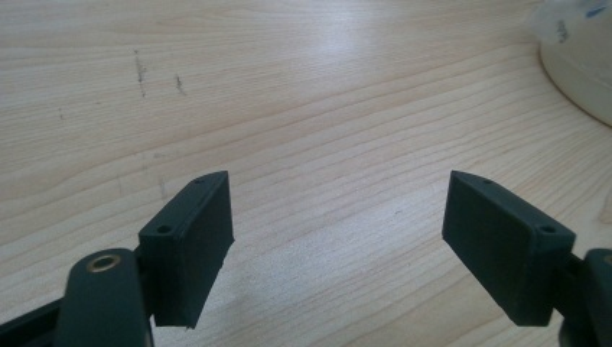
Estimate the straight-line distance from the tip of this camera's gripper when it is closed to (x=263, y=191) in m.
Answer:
0.057

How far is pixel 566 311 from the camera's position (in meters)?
0.066

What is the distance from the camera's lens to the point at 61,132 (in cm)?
16.3

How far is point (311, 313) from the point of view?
13.3 centimetres

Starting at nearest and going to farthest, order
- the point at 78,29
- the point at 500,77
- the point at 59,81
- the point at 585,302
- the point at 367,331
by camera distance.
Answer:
the point at 585,302
the point at 367,331
the point at 59,81
the point at 78,29
the point at 500,77

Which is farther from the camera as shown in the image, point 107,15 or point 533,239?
point 107,15

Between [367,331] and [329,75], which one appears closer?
[367,331]

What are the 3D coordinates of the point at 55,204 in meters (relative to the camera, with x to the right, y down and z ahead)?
(-0.115, 0.015, 0.144)

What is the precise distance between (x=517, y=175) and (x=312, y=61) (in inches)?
5.70

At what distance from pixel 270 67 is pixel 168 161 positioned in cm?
9.0

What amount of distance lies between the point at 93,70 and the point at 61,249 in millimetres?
109

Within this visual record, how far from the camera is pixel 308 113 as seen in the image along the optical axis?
188 mm

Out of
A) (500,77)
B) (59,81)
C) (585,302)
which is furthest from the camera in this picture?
(500,77)

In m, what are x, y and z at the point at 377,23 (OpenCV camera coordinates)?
(0.056, -0.115, 0.239)

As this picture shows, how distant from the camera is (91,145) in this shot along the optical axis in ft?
0.528

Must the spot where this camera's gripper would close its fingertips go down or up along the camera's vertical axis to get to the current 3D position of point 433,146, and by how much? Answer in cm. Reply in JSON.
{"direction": "up", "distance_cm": 2.2}

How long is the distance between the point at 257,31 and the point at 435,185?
157mm

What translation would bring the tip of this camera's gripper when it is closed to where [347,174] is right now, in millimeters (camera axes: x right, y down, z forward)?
(12, -6, 57)

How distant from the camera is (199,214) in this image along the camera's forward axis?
76mm

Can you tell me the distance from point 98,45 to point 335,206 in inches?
7.05

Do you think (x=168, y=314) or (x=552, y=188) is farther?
(x=552, y=188)

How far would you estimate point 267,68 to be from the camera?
0.202 m

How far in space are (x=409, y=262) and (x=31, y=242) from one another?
0.170 m

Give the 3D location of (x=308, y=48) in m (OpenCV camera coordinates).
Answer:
(0.002, -0.086, 0.216)

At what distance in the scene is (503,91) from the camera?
216 millimetres

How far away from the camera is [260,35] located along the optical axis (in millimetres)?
217

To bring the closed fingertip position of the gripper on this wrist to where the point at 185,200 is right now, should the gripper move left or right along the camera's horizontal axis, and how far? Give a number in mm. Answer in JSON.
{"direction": "left", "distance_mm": 42}
